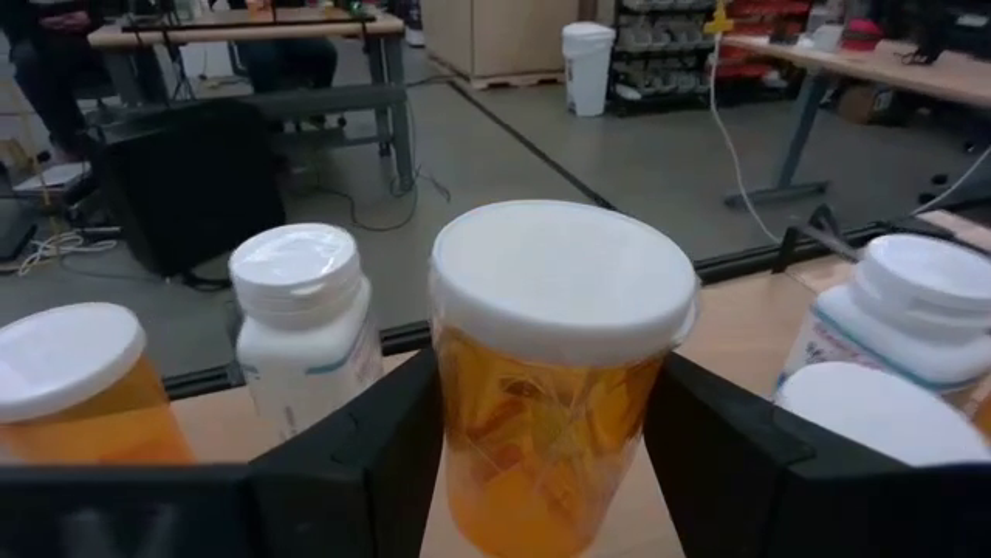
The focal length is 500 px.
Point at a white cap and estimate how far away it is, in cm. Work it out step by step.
Pixel: (73, 346)
Edge pixels: (50, 310), (80, 402)
Size in the image = √((80 - 50)² + (402 - 310)²) = 97 px
Physical size ≈ 3.0 cm
Distance = focal length × physical size / size in the image = 500 × 3.0 / 97 = 15.5 cm
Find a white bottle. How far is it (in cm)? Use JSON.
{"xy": [307, 340], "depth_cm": 16.1}
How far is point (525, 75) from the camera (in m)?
3.963
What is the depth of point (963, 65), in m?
1.618
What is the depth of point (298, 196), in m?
2.410
